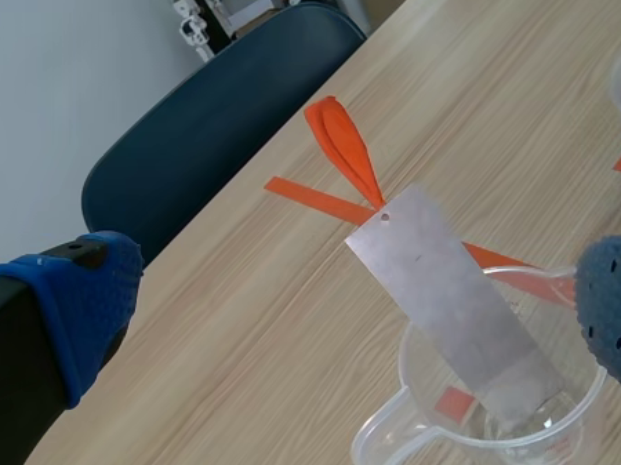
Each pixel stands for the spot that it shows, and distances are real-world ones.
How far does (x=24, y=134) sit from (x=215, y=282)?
94.2cm

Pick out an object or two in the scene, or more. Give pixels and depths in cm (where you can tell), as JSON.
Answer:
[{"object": "orange tag", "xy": [342, 153], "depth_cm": 25.9}, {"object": "clear cup", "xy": [374, 456]}, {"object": "metal strip", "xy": [456, 311], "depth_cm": 27.7}, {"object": "strip beaker", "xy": [432, 378]}]

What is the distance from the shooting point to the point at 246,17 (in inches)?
90.23

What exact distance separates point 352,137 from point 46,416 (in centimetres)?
19.7

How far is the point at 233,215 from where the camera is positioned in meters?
0.591

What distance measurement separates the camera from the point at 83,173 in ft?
4.457

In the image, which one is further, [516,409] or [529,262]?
[529,262]

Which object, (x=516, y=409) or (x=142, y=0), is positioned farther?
(x=142, y=0)

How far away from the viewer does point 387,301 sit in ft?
1.353

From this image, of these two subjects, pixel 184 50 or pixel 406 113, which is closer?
pixel 406 113

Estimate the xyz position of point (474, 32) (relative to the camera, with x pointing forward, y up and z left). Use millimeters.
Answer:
(609, 220, -180)

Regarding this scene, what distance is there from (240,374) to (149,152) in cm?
36.6

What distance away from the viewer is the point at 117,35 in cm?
160.7

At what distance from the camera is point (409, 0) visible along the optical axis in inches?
29.01

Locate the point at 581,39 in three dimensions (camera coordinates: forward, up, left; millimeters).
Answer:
(513, 179, -251)

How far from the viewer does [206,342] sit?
47.7cm

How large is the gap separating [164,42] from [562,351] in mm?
1778

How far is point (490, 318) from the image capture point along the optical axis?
0.281 m
